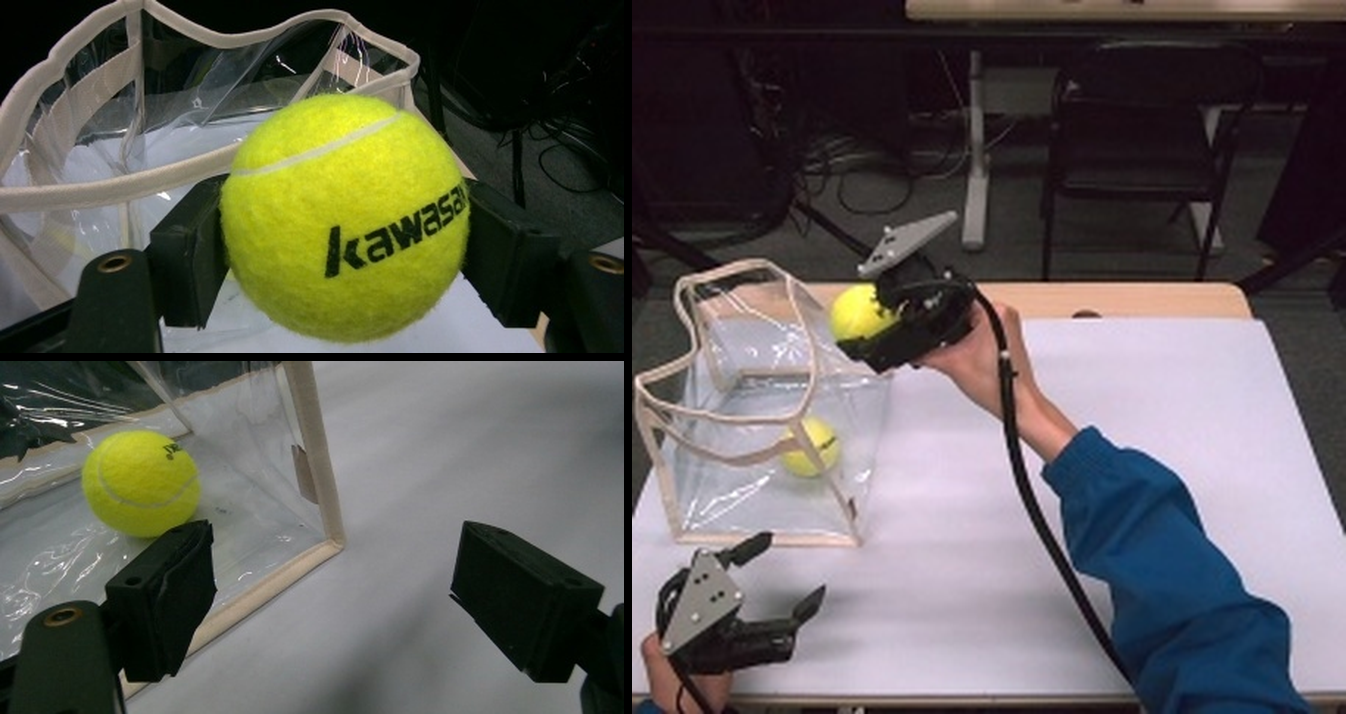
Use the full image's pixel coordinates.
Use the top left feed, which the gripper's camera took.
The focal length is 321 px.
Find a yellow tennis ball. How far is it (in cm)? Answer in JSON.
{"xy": [346, 221], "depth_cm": 6.7}
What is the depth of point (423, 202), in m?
0.07
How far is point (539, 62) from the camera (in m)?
1.25
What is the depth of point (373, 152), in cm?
7.0
